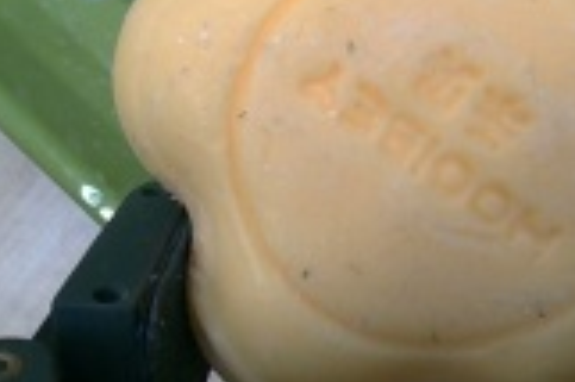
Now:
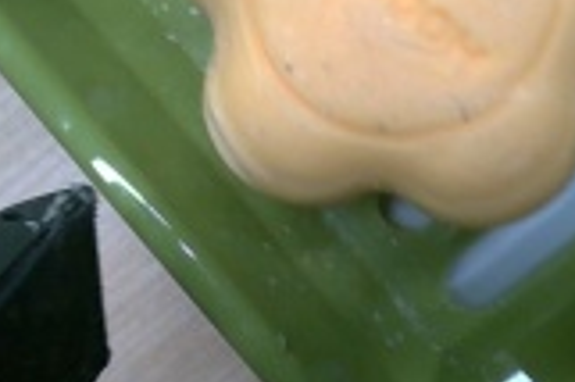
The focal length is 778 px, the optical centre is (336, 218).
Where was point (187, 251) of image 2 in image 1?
[17, 127]
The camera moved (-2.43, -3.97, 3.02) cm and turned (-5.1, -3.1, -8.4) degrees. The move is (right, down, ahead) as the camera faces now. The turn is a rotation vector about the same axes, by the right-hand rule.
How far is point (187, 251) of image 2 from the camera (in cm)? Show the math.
Match in image 1: (17, 127)
Lens distortion: small
Corrected for the turn = (17, 127) rotated by (5.1, 3.1, 8.4) degrees = (82, 16)
Parallax in y = 16 − 251 = -235 px
Pixels from centre = 16 − 218 = -202 px
Depth = (focal length × move down − pixels from centre × move ahead) / parallax = (778 × (-3.97) − (-202) × 3.02) / (-235) = (-3088.66 − (-610.04)) / (-235) = -2478.62 / (-235) = 10.5 cm
